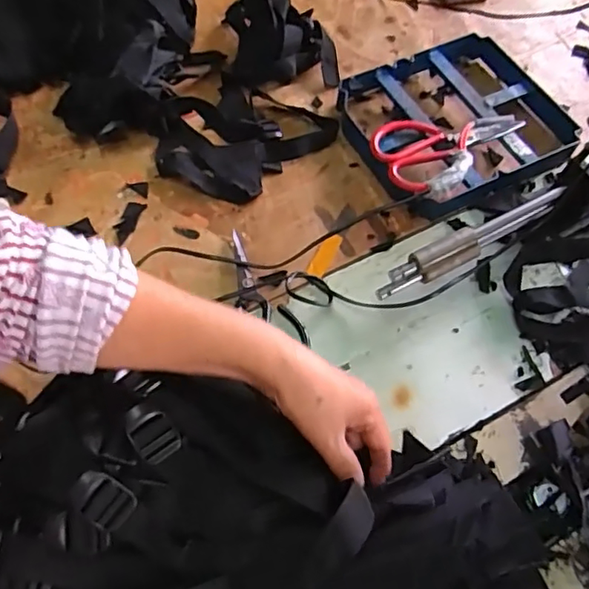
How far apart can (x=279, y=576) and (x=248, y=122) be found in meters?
0.540

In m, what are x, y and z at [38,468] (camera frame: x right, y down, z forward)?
(-0.182, 0.124, 0.393)

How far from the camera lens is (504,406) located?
57.6 centimetres

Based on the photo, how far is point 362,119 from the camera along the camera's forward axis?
2.524 feet

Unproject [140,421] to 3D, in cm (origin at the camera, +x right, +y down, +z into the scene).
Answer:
(-10.6, 8.8, 38.2)

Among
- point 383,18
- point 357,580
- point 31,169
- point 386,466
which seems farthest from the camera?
point 383,18

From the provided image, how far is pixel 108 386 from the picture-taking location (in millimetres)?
420

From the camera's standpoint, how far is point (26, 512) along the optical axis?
1.231 ft

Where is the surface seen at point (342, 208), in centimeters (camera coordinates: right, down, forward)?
(5.7, -10.3, 68.9)

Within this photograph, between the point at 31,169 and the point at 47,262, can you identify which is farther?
the point at 31,169

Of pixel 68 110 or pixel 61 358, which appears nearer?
pixel 61 358

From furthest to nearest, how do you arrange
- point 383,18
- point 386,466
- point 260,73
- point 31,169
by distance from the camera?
point 383,18 > point 260,73 > point 31,169 > point 386,466

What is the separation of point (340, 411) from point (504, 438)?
247 mm

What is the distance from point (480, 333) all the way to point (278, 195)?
0.285m

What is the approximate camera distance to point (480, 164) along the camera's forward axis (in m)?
0.745

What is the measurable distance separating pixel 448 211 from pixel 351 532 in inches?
17.18

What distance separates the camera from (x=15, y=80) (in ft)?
2.433

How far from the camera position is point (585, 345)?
60.6 centimetres

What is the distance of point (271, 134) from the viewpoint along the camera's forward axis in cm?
72.6

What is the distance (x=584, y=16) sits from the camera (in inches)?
35.41

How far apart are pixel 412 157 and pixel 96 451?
49.4 cm

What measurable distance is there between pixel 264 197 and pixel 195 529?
424mm

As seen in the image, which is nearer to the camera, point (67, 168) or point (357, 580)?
point (357, 580)
